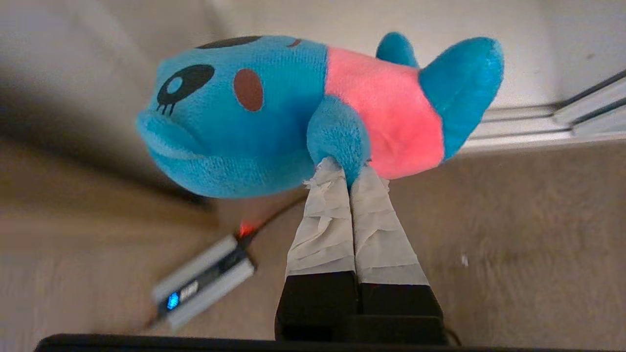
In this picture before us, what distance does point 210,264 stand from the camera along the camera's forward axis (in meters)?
0.732

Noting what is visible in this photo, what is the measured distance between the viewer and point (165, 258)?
782 millimetres

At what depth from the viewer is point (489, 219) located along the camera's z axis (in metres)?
0.823

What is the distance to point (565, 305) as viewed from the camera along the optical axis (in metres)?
0.788

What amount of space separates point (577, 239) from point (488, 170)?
0.289m

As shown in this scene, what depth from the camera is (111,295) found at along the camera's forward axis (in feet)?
2.503

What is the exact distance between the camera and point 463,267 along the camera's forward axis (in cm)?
79.7

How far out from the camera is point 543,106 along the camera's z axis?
0.814 m

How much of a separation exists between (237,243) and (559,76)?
3.039 ft

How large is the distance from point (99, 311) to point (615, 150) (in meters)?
1.424

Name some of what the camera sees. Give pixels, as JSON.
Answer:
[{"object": "blue plush toy", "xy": [313, 113]}]

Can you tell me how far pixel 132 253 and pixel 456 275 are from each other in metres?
0.815

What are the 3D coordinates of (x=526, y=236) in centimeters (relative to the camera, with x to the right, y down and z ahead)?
(55.7, 14.8, 81.7)

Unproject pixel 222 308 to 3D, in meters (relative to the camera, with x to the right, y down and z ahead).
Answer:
(-0.221, 0.313, 0.764)

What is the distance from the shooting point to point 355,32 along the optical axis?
819 millimetres
